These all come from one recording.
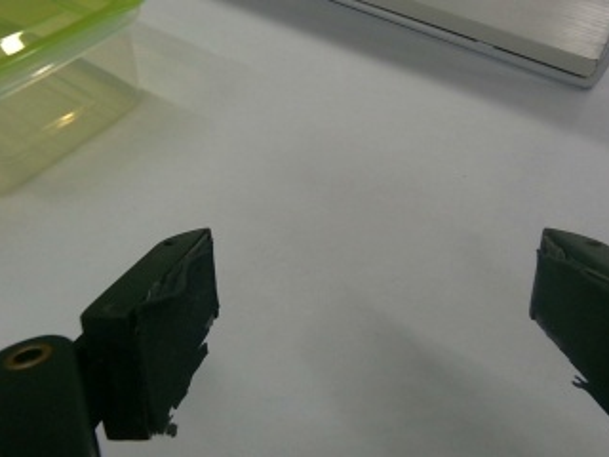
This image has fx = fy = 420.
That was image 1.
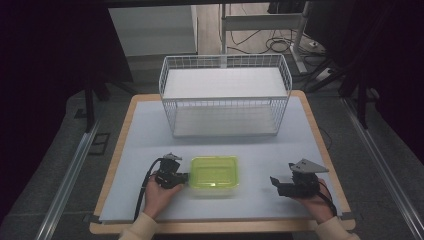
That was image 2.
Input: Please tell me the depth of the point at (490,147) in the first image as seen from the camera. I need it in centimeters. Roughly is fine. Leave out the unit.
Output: 18
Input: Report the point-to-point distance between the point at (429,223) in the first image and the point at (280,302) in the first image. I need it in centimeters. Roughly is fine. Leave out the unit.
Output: 7
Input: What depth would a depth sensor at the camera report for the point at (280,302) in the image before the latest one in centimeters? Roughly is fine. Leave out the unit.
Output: 14
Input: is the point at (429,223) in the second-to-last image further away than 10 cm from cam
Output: Yes.
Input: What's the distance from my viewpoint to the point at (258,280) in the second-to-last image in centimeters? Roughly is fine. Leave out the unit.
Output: 15
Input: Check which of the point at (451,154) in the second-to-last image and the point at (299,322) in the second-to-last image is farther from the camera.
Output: point at (451,154) in the second-to-last image
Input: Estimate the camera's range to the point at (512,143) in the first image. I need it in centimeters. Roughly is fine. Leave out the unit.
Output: 18
